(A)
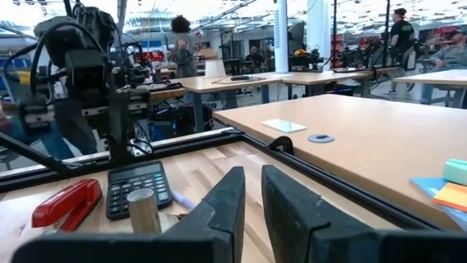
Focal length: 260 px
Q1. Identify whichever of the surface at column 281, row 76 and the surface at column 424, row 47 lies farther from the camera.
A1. The surface at column 424, row 47.

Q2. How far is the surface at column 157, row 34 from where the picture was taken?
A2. 17.0 ft.

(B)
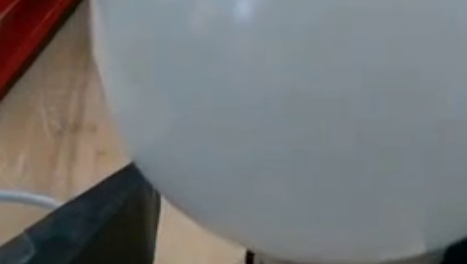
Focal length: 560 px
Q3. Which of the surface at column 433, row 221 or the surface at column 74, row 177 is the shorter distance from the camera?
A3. The surface at column 433, row 221.

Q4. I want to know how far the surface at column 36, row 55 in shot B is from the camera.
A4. 1.0 ft.

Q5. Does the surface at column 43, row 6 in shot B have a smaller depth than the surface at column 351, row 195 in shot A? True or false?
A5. True.

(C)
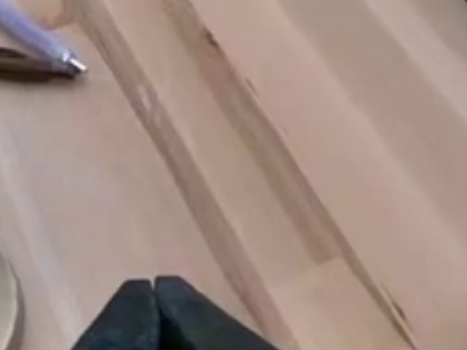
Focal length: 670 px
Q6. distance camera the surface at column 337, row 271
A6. 1.0 ft.

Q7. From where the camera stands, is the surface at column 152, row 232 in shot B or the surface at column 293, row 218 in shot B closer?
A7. The surface at column 293, row 218 in shot B.

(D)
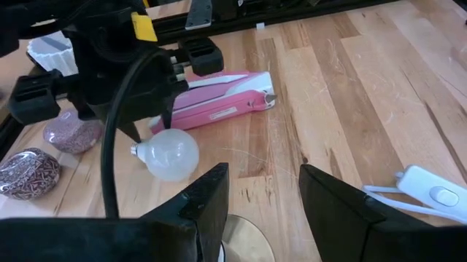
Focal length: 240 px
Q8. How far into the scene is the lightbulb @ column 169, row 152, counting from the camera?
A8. 0.8 ft.

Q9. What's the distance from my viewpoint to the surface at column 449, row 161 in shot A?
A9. 1.5 ft.

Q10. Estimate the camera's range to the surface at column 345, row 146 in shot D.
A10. 0.9 ft.

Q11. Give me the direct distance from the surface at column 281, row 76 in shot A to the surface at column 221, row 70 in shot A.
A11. 2.6 ft.

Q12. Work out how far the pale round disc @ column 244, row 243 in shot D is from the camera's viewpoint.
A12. 0.7 ft.

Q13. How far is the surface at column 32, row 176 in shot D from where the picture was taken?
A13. 0.9 ft.

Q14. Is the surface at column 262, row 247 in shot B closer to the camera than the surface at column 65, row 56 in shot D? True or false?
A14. True.

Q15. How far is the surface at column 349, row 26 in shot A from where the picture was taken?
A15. 15.2 ft.

